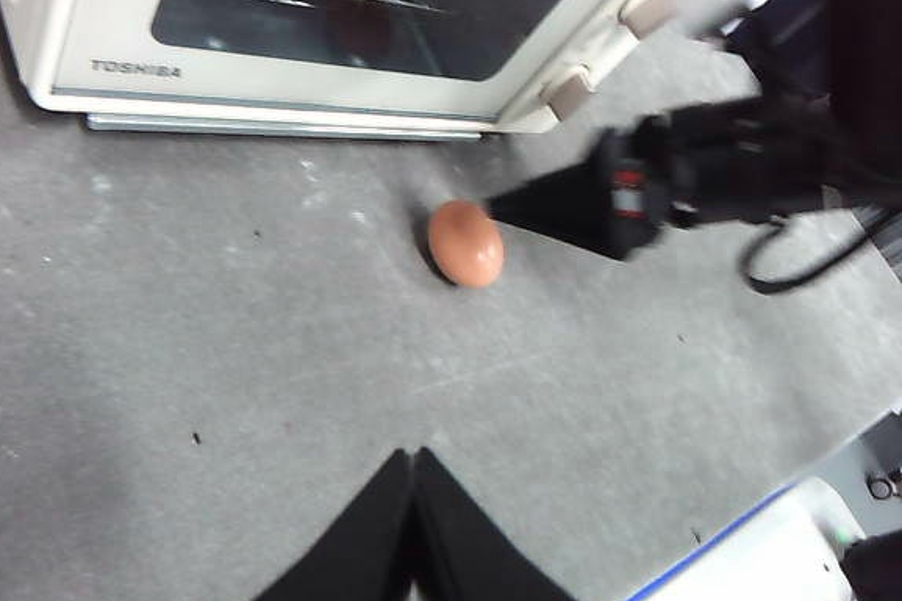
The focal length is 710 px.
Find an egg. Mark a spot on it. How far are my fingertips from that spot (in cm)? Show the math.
Where the fingertips would meet: pixel (419, 467), depth ≈ 12.3 cm
Egg: pixel (466, 241), depth ≈ 43.4 cm
Ahead = object depth - fingertip depth = 43.4 - 12.3 = 31.1 cm
Right of the fingertips ≈ 3.2 cm
Down from the fingertips ≈ -6.3 cm
Straight-line distance = √(ahead² + right² + down²) = √(31.1² + 3.2² + (-6.3)²) = 31.9 cm
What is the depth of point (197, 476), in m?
0.30
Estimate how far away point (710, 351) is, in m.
0.57
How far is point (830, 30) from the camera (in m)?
0.30
